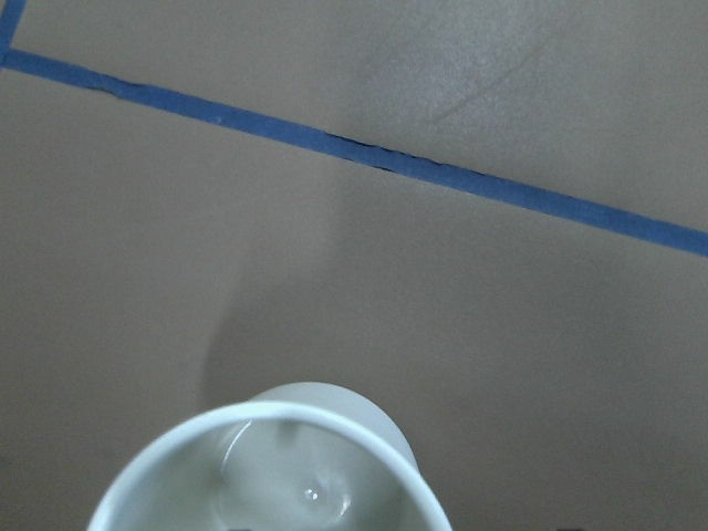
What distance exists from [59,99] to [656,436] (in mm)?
288

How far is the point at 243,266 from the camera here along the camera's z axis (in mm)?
215

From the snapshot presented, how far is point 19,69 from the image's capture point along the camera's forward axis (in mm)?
226

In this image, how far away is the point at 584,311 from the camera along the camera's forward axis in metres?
0.208

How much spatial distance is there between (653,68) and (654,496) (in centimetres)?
17.5

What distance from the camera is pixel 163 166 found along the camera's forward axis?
0.220 m

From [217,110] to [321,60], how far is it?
0.050m

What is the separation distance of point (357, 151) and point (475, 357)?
9.9 centimetres

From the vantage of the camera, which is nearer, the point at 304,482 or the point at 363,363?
the point at 304,482

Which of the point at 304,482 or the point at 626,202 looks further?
the point at 626,202

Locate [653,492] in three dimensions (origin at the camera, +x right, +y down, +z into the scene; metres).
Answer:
(0.118, 0.091, 0.201)

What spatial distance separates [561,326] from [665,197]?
0.227 ft

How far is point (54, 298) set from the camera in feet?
0.709

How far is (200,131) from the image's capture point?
0.220 metres

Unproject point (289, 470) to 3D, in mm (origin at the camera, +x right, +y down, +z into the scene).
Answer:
(-24, 76, 187)

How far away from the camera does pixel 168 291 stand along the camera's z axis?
21.5 centimetres

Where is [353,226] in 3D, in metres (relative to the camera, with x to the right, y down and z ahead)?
(0.000, -0.016, 0.214)

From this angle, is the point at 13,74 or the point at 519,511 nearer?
the point at 519,511

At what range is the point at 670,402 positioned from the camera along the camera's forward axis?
0.203 meters

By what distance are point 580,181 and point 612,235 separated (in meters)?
0.025

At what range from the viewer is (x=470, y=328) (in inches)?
8.23
